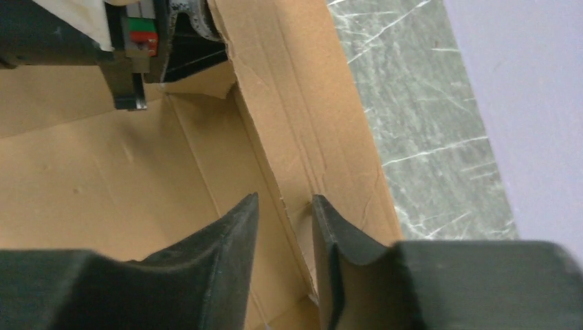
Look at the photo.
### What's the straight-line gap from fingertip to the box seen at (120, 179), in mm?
~189 mm.

